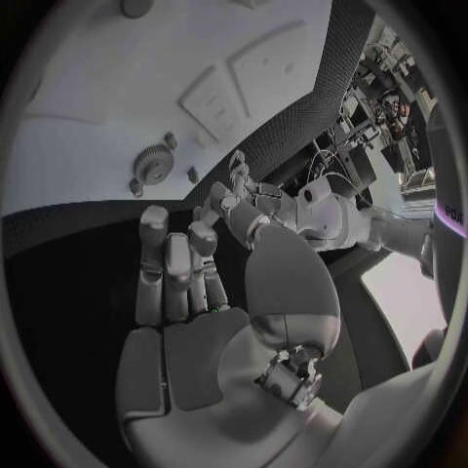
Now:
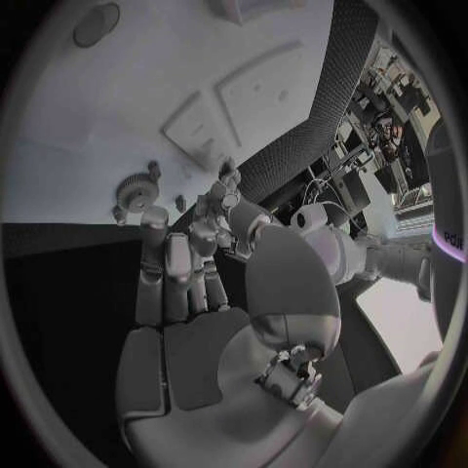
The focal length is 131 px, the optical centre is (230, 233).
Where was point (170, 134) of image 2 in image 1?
[186, 104]
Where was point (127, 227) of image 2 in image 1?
[143, 201]
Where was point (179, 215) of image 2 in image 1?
[192, 187]
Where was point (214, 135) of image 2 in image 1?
[226, 106]
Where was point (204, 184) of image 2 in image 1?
[215, 155]
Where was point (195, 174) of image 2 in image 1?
[208, 144]
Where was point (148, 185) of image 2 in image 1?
[165, 156]
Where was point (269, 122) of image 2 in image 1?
[276, 94]
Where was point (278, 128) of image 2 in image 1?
[284, 99]
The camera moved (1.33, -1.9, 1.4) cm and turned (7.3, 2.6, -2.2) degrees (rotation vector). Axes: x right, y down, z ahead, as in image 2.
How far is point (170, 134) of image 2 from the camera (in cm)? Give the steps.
Same point in image 1: (186, 104)
Lens distortion: too large to triangulate
Estimated depth ~ 11.3 cm
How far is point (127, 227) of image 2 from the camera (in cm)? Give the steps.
Same point in image 1: (143, 201)
Lens distortion: too large to triangulate
Estimated depth ~ 21.0 cm
